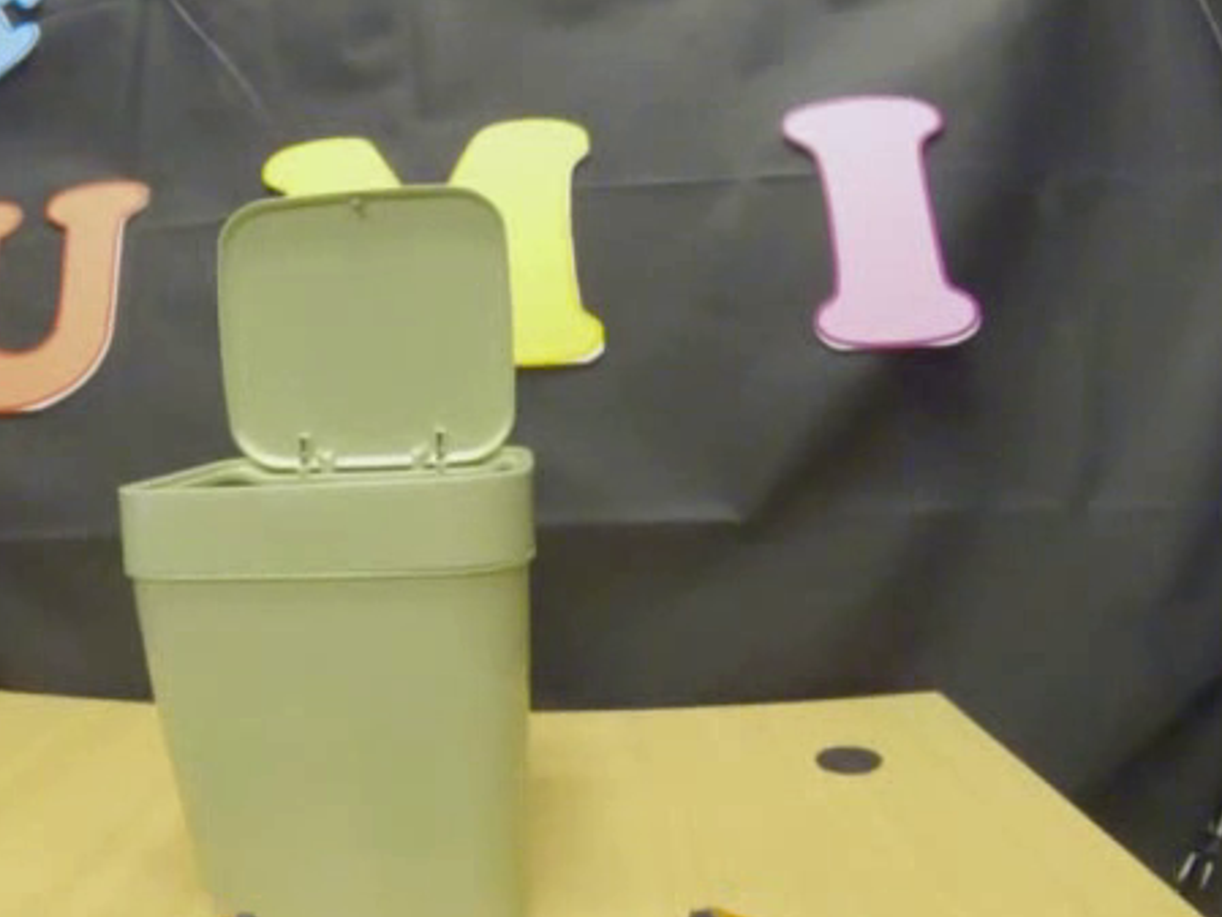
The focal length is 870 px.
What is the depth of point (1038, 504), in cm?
73.0
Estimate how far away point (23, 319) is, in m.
0.864
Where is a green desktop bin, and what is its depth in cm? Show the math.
Location: (327, 553)
Endpoints: (129, 572), (526, 572)
Apparent span = 526 - 129 = 397 px
Real span ~ 19.1 cm
Depth = focal length * real span / apparent span = 870 * 19.1 / 397 = 41.9 cm
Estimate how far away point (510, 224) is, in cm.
82.1
